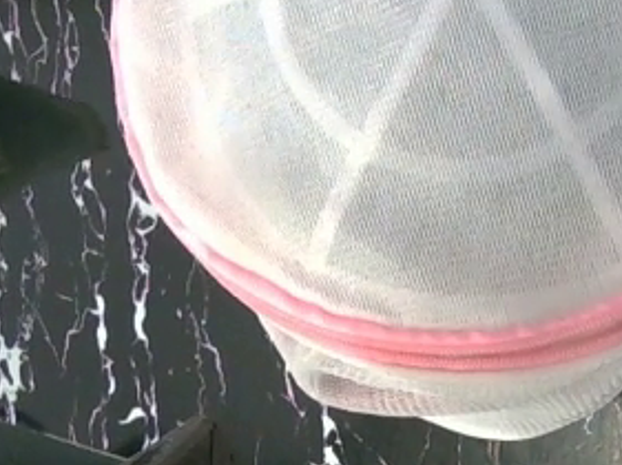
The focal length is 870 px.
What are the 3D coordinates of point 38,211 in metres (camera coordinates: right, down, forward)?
(-0.147, -0.009, 0.507)

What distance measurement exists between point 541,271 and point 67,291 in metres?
0.360

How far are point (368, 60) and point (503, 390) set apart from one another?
0.078 m

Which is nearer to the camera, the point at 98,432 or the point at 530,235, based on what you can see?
the point at 530,235

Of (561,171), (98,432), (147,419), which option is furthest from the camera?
(98,432)

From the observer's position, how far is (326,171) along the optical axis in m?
0.188

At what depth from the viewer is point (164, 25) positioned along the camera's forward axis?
0.207 m

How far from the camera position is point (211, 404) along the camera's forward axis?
0.412 m

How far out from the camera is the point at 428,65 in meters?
0.181

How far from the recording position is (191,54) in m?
0.203

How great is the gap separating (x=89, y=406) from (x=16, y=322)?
0.079 meters

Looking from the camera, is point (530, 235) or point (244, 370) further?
point (244, 370)

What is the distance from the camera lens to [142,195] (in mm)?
443

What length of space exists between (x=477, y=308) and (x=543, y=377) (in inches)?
1.05

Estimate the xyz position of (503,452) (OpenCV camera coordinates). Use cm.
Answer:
(7.0, 8.0, 30.3)

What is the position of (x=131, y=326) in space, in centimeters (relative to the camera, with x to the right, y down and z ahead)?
(-8.9, 4.9, 45.2)

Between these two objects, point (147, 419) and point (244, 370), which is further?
point (147, 419)

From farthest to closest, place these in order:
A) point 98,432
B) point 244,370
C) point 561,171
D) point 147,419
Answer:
point 98,432, point 147,419, point 244,370, point 561,171

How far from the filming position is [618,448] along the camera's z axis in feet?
0.893

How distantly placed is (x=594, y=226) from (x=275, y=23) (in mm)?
80

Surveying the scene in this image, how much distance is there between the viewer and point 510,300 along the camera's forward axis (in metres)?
0.179

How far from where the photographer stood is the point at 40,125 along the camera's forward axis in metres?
0.234

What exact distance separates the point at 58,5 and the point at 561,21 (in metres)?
0.366
